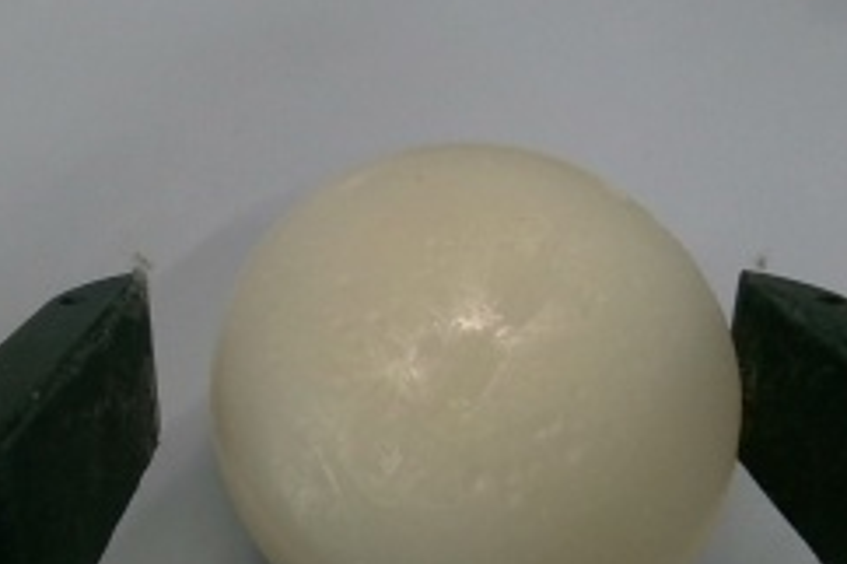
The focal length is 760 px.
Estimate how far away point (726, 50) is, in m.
0.158
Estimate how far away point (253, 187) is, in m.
0.142
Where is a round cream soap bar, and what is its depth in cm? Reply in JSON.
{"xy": [477, 397], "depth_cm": 8.6}
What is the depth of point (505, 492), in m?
0.082
